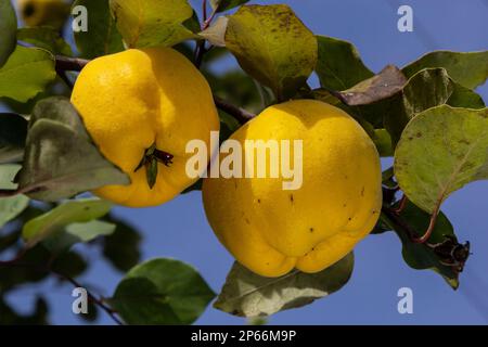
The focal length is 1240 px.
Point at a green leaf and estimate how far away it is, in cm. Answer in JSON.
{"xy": [279, 290], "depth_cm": 68.4}
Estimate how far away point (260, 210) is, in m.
0.576
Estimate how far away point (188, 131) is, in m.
0.575
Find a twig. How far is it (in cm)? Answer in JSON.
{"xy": [91, 297], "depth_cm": 88.9}
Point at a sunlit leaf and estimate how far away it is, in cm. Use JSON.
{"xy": [62, 155], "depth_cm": 53.5}
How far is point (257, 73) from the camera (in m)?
0.626
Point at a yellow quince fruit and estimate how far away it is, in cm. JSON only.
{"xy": [305, 208], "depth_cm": 56.9}
